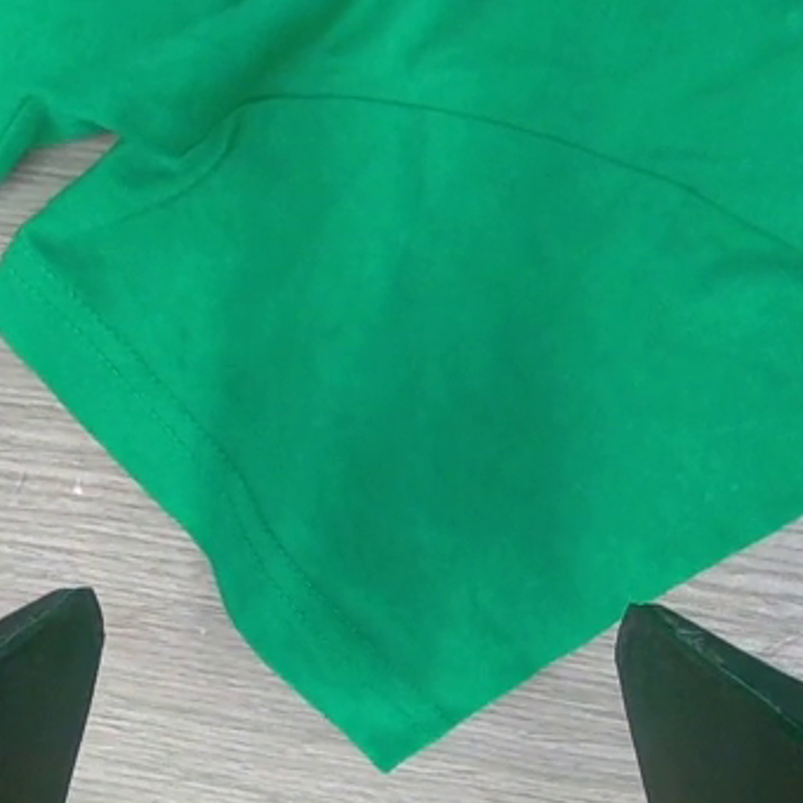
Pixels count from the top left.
aim check on the green cloth seen at 486,286, tolerance 5 cm
Return a boolean. True
From the tips of the fingers, how far forward along the approach axis is the green cloth seen at 486,286? 9 cm.
